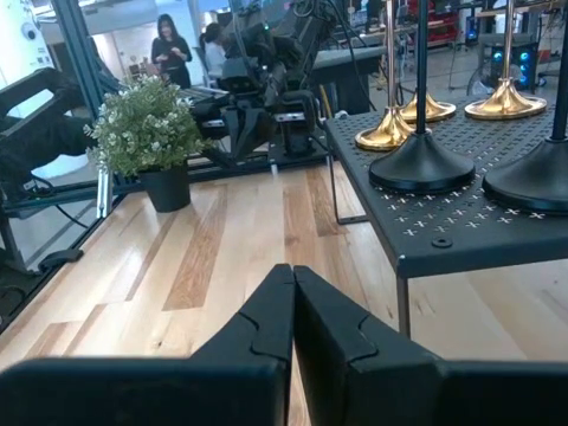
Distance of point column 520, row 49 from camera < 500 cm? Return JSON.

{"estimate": true}

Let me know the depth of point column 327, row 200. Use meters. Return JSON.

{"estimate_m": 0.604}

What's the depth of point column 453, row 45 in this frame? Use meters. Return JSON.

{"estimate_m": 5.269}

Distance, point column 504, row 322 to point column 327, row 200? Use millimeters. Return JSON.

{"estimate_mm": 315}

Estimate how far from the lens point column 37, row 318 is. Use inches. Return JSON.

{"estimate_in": 16.6}

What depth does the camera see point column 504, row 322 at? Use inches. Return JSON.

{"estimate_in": 13.2}

